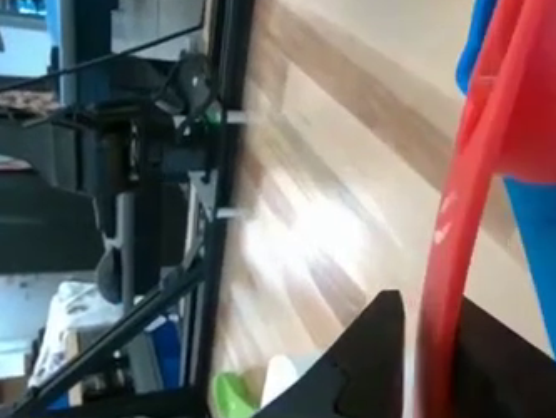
1. Camera distance of pixel (x=424, y=112)? Round it. Use a full sentence.
The camera is separated from pixel (x=424, y=112) by 10 inches.
2. How far is pixel (x=506, y=216) from me, looking through this camera? Round it. Use a full sentence.
The distance between the lens and pixel (x=506, y=216) is 8 inches.
3. What is the distance between the camera and pixel (x=351, y=79)? Round it. Use a full sentence.
The range from the camera to pixel (x=351, y=79) is 13 inches.
4. Is the distance from the camera to pixel (x=30, y=248) smaller than the distance from the camera to pixel (x=116, y=328)? (Y/N)
N.
